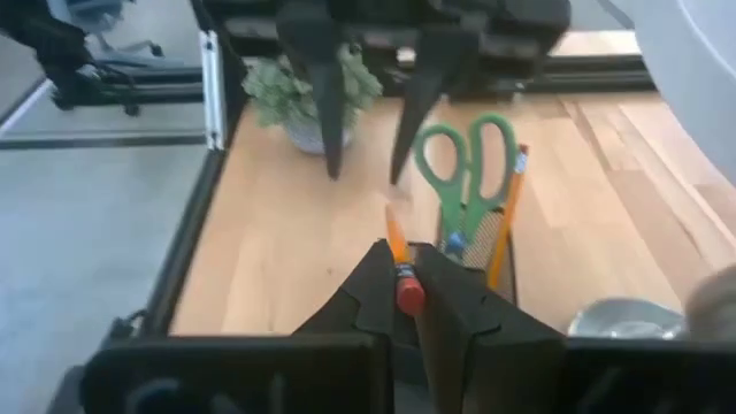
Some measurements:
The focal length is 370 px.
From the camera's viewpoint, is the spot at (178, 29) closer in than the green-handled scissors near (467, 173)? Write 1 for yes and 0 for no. 0
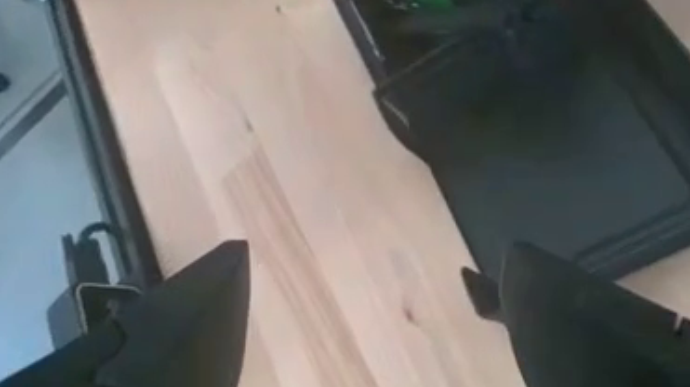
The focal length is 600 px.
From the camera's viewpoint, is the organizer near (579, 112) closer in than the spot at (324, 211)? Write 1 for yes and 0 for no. 1
